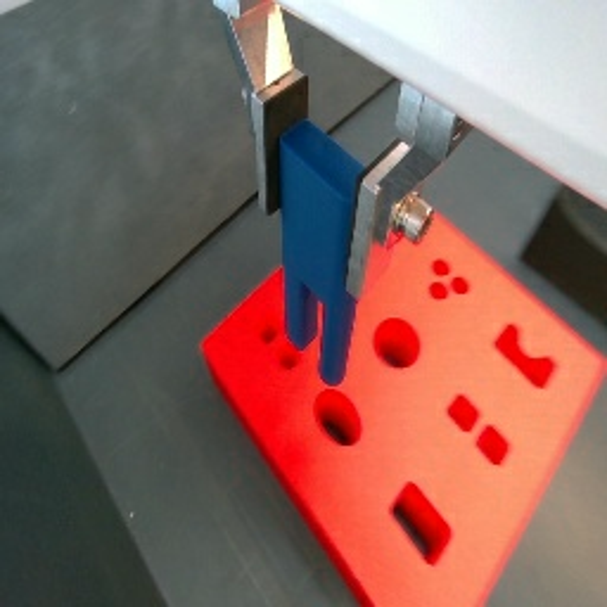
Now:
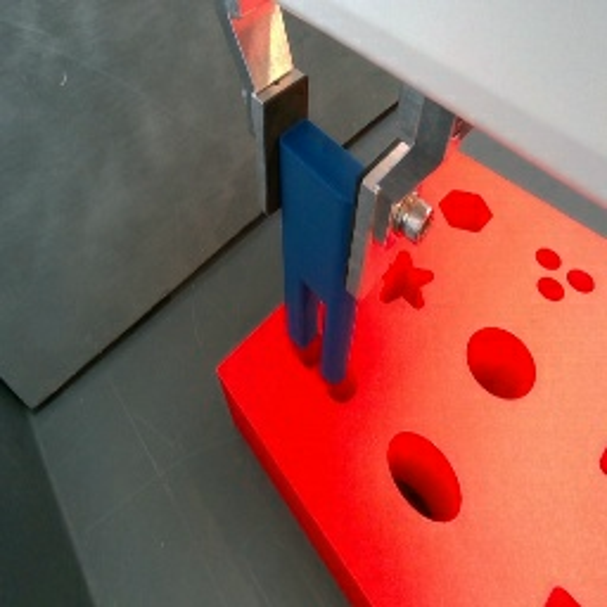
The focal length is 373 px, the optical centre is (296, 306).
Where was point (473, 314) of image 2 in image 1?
[383, 307]
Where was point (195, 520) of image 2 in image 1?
[185, 449]
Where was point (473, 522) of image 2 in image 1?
[365, 446]
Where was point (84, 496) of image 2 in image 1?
[102, 434]
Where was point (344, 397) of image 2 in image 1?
[291, 365]
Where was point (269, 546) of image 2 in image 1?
[237, 466]
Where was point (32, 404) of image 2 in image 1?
[55, 367]
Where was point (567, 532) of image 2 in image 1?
[421, 450]
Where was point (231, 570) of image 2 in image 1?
[211, 481]
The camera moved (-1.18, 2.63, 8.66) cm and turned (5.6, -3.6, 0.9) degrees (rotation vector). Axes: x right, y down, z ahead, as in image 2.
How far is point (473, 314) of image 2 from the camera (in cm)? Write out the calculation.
Match in image 1: (383, 307)
Lens distortion: small
Corrected for the turn = (383, 307) rotated by (-5.6, 3.6, -0.9) degrees = (409, 342)
Shift in x = 409 - 473 = -64 px
Pixels from centre = 409 - 296 = 113 px
Depth = (focal length · move right - pixels from centre · move ahead) / shift = (373 · (-1.18) - 113 · 8.66) / (-64) = (-440.14 - 978.58) / (-64) = -1418.72 / (-64) = 22.2 cm
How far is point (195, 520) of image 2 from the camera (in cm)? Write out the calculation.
Match in image 1: (185, 449)
Lens distortion: small, but non-square pixels can throw off triangulation
Estimated depth ≈ 22.1 cm
